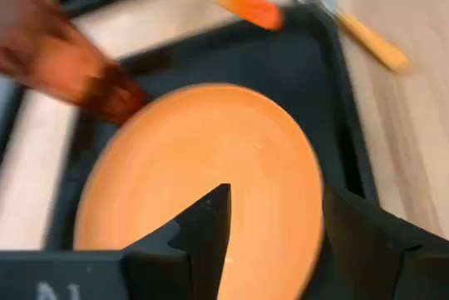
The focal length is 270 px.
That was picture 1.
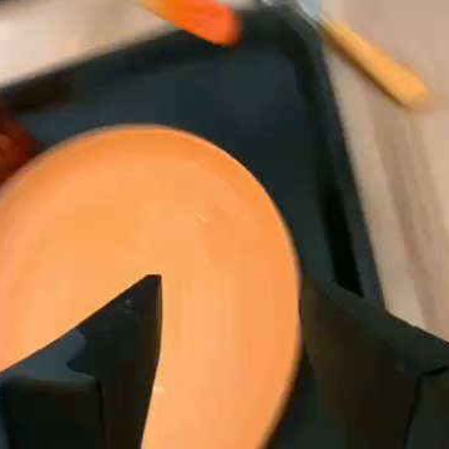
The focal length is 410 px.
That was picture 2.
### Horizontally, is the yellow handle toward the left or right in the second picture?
Right.

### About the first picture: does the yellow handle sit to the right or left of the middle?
Right.

